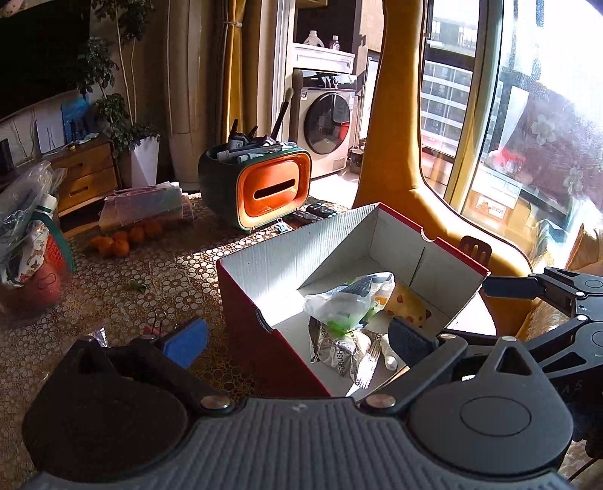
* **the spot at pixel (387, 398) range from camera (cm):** 6.0
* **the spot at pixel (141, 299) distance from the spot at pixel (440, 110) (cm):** 285.0
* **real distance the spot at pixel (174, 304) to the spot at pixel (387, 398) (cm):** 38.7
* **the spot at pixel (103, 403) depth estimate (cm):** 4.9
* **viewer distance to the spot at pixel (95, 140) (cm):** 125.7
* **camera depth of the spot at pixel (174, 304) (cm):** 38.6
